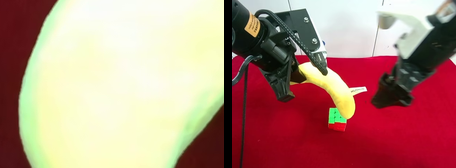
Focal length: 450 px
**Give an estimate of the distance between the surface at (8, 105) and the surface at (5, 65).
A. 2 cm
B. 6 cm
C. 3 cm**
C

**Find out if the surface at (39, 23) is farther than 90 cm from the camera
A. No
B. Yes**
A

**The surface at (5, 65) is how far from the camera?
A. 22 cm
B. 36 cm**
B

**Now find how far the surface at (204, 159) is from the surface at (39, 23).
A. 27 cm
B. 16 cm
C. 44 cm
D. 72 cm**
B

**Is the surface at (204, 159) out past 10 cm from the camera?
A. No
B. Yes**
B

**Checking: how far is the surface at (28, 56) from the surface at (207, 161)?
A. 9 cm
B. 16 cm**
B

